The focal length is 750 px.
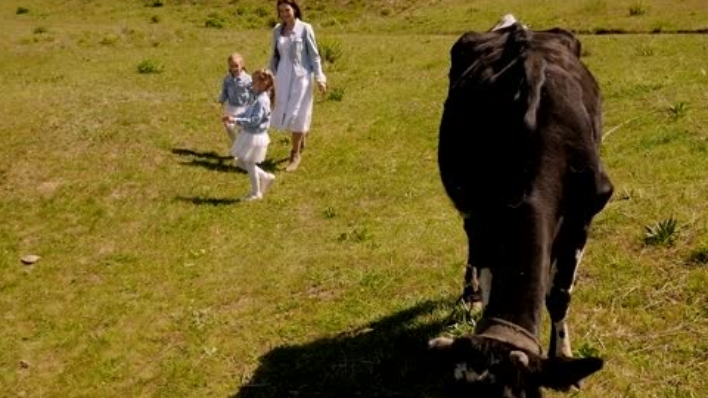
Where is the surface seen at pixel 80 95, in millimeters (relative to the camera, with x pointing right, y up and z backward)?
(-6492, 2467, -17973)

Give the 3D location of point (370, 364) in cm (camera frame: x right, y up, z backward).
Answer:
(16, -152, -685)

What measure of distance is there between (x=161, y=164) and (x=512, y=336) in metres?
10.3

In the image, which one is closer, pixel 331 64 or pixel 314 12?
pixel 331 64

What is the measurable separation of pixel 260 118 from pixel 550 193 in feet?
25.3

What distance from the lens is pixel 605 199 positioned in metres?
5.81

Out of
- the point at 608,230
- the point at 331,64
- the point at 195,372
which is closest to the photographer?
the point at 195,372

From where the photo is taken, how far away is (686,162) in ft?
33.9

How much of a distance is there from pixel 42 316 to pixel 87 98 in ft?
32.1

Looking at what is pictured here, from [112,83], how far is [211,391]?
14.5 meters

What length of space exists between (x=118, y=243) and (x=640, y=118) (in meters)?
8.66

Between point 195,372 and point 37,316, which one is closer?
point 195,372

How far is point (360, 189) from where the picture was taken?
473 inches

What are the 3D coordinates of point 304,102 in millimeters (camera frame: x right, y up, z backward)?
(-868, 1702, -13254)

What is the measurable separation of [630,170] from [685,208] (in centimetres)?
184

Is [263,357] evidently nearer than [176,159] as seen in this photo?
Yes

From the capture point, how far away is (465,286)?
762cm

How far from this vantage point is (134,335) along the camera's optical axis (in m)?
8.28

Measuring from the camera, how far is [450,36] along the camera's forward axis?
2436 cm

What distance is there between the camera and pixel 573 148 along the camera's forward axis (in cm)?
564

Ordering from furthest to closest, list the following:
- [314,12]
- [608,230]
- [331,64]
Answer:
[314,12] → [331,64] → [608,230]

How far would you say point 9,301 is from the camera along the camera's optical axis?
9.34 m

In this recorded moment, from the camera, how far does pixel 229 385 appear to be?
23.3ft
